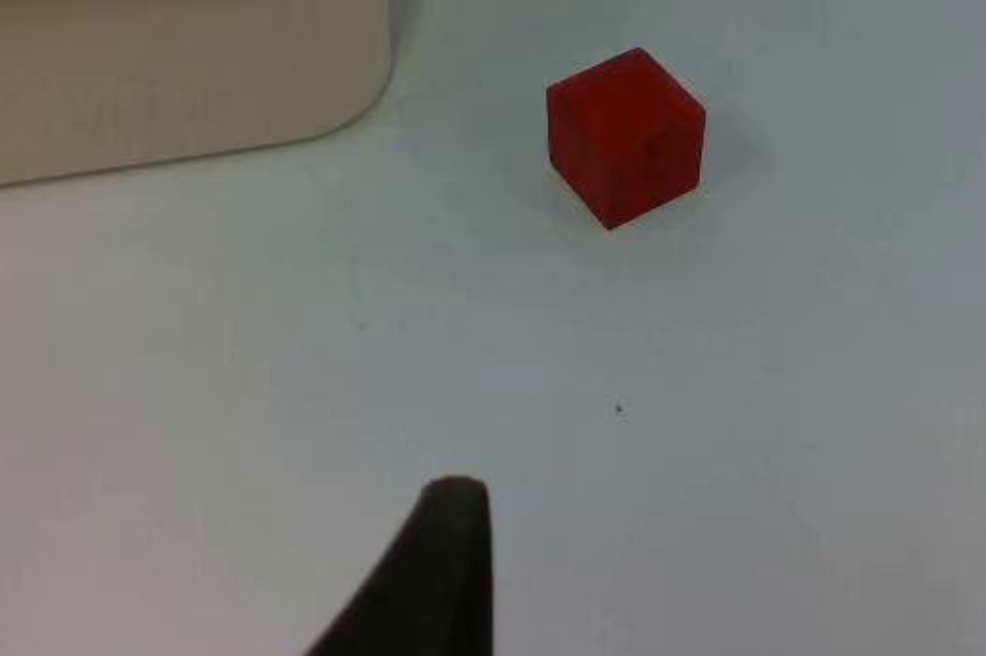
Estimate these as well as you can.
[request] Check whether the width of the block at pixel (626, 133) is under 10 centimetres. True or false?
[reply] true
